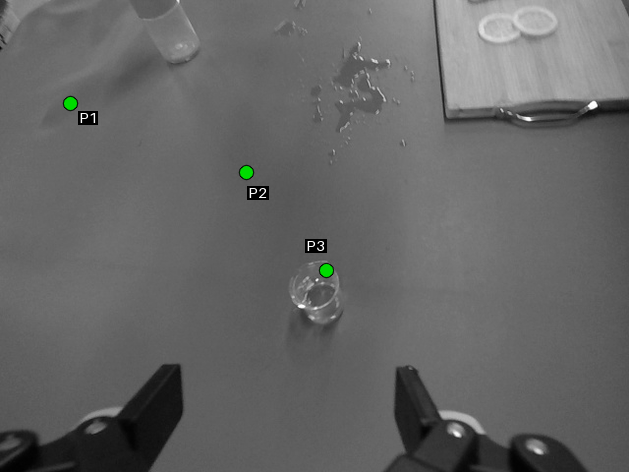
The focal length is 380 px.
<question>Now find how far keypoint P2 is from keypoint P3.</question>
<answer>19.0 centimetres</answer>
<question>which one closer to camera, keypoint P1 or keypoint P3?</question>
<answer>Keypoint P3</answer>
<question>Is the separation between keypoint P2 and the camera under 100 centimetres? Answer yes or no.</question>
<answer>Yes</answer>
